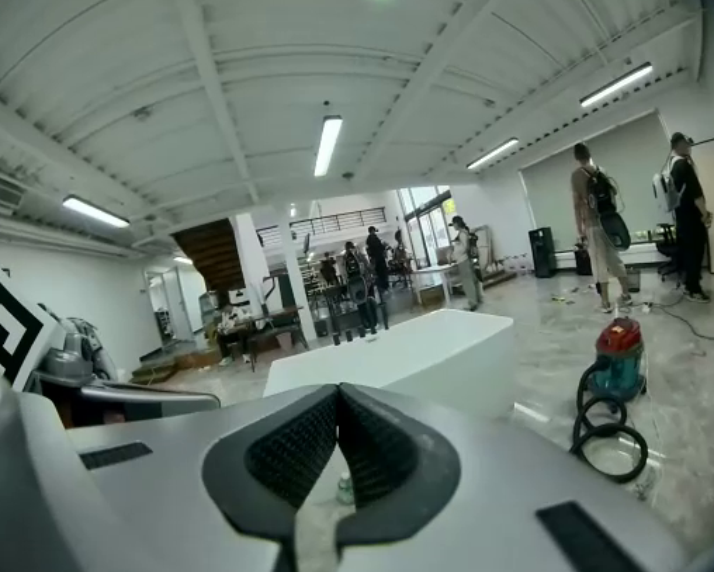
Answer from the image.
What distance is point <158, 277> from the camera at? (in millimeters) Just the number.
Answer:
4212
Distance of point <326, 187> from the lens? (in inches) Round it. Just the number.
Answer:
152
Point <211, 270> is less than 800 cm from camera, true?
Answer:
Yes.
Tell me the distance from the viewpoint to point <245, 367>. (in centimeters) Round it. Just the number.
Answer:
312
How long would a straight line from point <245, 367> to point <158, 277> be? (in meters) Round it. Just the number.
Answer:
3.82
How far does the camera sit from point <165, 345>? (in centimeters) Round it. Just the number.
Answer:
415
